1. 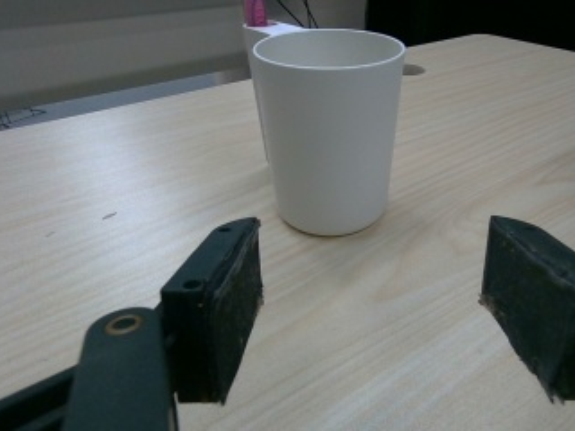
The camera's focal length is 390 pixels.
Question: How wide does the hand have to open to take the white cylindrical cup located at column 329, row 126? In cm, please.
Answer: 7.0

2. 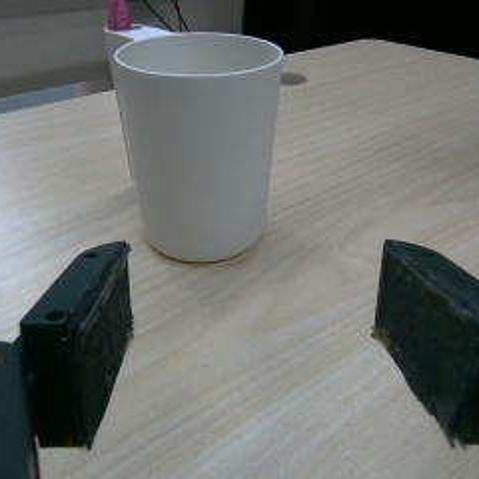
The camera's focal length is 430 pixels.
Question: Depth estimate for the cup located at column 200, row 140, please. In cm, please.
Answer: 18.1

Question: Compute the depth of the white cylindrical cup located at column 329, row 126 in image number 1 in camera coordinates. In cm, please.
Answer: 18.1

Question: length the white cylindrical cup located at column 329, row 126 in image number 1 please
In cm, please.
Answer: 11.7

